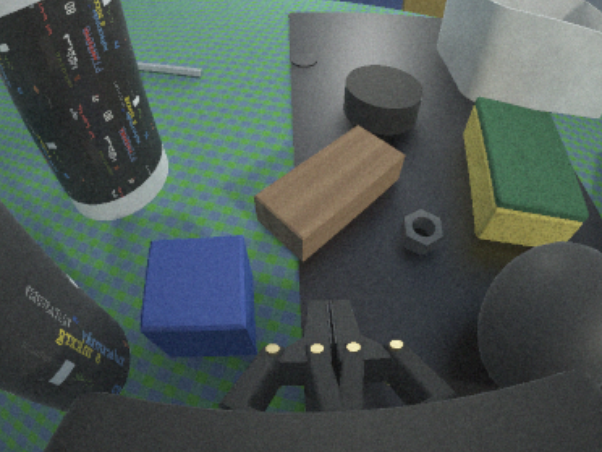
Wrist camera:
the block at pixel column 327, row 190 vs the bottle at pixel column 59, row 20 nearer: bottle
direct distance the point at column 351, row 114–the cube at pixel column 199, row 297 (cm): 16.1
larger camera distance the cylinder at pixel column 382, row 99 or the ball at pixel column 555, row 316: cylinder
measured distance the sponge at pixel column 520, row 175 to the ball at pixel column 555, row 316 (cm): 9.3
